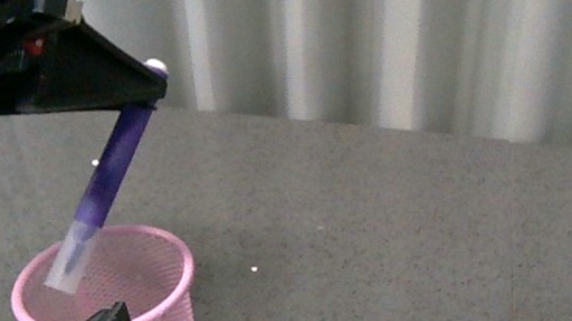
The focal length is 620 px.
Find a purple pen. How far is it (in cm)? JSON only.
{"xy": [68, 269], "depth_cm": 32.7}
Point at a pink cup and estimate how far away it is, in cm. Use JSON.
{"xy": [140, 265], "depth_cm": 35.2}
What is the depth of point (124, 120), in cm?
31.8
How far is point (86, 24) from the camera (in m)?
0.27
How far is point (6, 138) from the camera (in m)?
0.66
